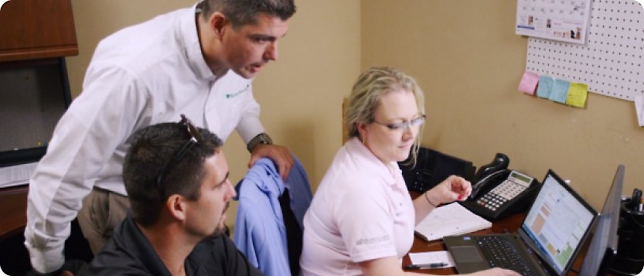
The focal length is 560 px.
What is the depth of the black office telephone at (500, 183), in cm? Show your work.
Edge pixels: (507, 155), (470, 211)
Actual span parallel to the image plane ≈ 24.3 cm
Apparent span = √((507 − 470)² + (211 − 155)²) = 67 px
Depth = focal length × actual span / apparent span = 560 × 24.3 / 67 = 203.1 cm
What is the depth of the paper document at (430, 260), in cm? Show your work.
Edge pixels: (410, 261), (451, 258)
Actual span parallel to the image plane ≈ 12.7 cm
Apparent span = √((451 − 410)² + (261 − 258)²) = 41 px
Depth = focal length × actual span / apparent span = 560 × 12.7 / 41 = 173.5 cm
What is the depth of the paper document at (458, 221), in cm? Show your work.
Edge pixels: (416, 233), (484, 218)
Actual span parallel to the image plane ≈ 24.1 cm
Apparent span = √((484 − 416)² + (233 − 218)²) = 70 px
Depth = focal length × actual span / apparent span = 560 × 24.1 / 70 = 192.8 cm
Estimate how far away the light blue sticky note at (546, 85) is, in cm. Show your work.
Edge pixels: (547, 76), (542, 98)
Actual span parallel to the image plane ≈ 8.0 cm
Apparent span = √((547 − 542)² + (98 − 76)²) = 23 px
Depth = focal length × actual span / apparent span = 560 × 8.0 / 23 = 194.8 cm
